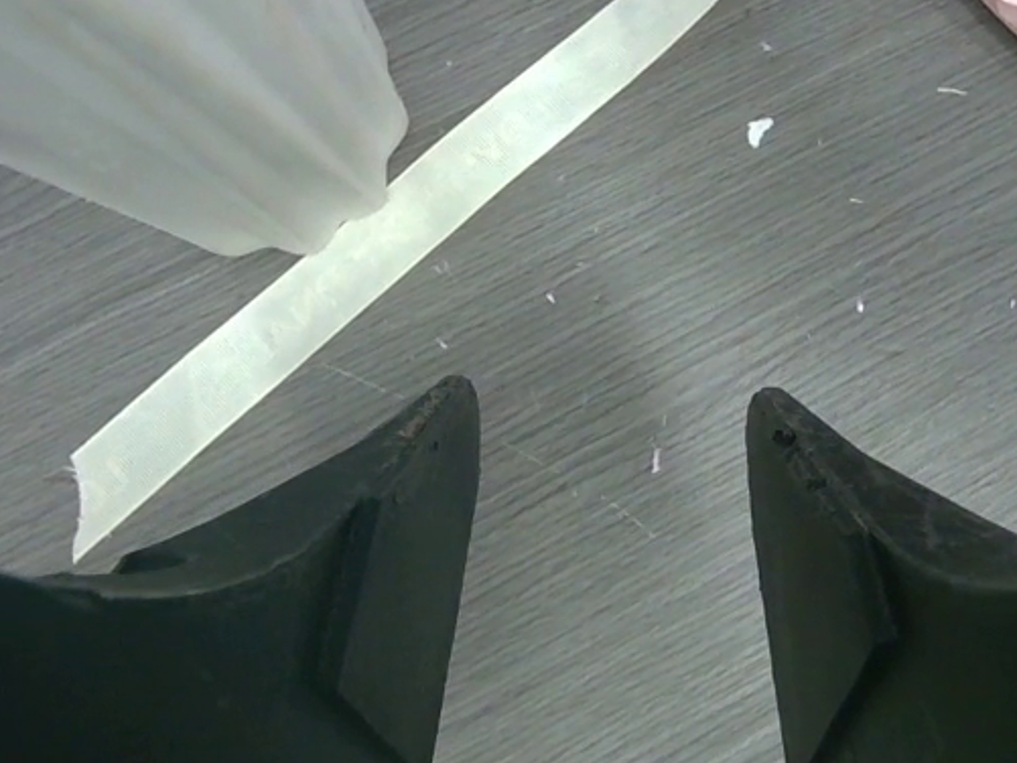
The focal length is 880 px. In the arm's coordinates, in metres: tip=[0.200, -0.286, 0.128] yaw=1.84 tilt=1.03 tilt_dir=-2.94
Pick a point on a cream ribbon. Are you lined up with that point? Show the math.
Cream ribbon: at (285, 325)
Where the gripper would land, going straight down: (574, 420)
Offset right in the picture ≈ -0.084 m
Offset up in the picture ≈ 0.027 m
Picture right, in the arm's axes = (cos(yaw), sin(yaw)) = (cos(1.84), sin(1.84)) = (-0.266, 0.964)
Picture up, in the arm's axes = (-sin(yaw), cos(yaw)) = (-0.964, -0.266)
Move = offset right · picture right + offset up · picture up = -0.084 · (-0.266, 0.964) + 0.027 · (-0.964, -0.266) = (-0.004, -0.088) m
Target = tip + move = (0.200, -0.286) + (-0.004, -0.088) = (0.196, -0.374) m
Distance to move = √((-0.004)² + (-0.088)²) = 0.088 m
Lined up (within 0.02 m)? 0.088 ≥ 0.02, so no
